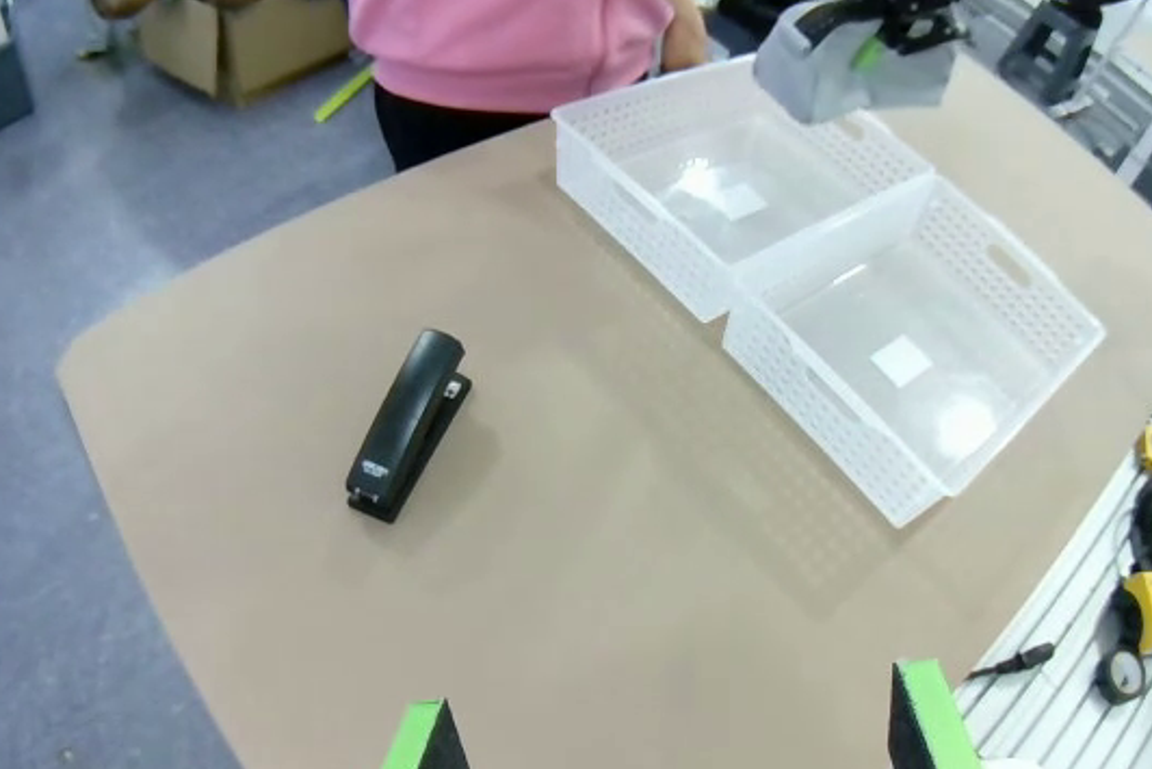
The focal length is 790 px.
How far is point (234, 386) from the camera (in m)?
0.511
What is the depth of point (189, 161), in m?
1.889
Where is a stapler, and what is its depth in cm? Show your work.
Position in the image: (408, 425)
Edge pixels: (363, 511), (455, 340)
Size in the image = sqrt((455 - 363)^2 + (511 - 340)^2) = 194 px
Physical size: about 12.0 cm
Distance from the camera = focal length * physical size / size in the image = 790 * 12.0 / 194 = 48.9 cm
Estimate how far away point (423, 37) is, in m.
0.713
